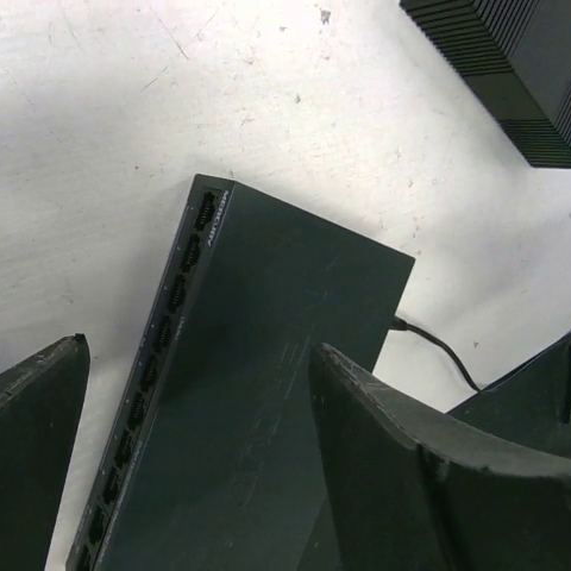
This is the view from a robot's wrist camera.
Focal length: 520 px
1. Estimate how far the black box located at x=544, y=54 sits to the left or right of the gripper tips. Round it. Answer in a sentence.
The TCP must translate sideways to align with the black box located at x=544, y=54, by 15 cm right.
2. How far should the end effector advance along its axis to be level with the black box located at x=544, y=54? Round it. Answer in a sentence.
In the pointing direction, the distance still to close between the jaws and the black box located at x=544, y=54 is 14 cm.
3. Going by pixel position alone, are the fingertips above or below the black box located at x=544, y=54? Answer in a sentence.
In the 2D image, the fingertips are below the black box located at x=544, y=54.
